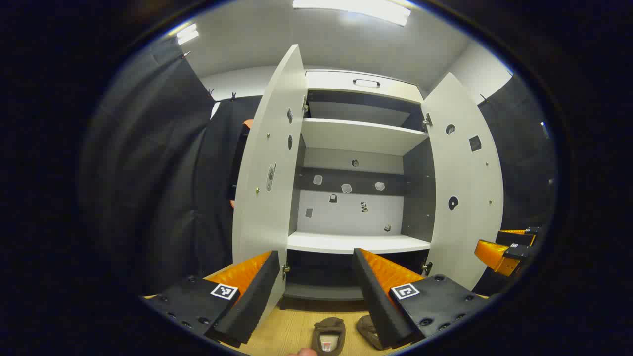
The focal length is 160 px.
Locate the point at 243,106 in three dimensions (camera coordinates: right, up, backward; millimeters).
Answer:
(-576, 683, -1052)

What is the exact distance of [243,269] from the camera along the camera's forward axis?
10.2 cm

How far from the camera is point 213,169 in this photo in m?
0.942

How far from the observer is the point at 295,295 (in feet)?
1.338

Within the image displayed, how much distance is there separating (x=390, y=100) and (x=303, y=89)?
0.347 metres

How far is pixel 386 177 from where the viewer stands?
709 mm

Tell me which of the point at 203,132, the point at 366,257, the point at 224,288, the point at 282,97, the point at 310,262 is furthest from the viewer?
the point at 203,132

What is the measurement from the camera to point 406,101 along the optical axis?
0.492 m

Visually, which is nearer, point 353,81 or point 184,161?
point 353,81

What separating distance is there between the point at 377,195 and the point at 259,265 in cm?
67.8

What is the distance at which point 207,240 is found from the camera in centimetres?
83.3

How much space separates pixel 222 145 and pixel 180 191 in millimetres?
489

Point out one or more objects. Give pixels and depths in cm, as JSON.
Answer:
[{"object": "white shoe cabinet", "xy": [357, 242], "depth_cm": 51.1}]

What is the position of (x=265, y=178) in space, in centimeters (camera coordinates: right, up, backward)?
(-8.1, 0.5, -25.2)

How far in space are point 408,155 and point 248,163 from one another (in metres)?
0.707

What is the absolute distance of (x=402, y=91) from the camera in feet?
1.597

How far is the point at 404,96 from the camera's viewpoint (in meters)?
0.482

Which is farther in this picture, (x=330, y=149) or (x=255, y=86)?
(x=255, y=86)
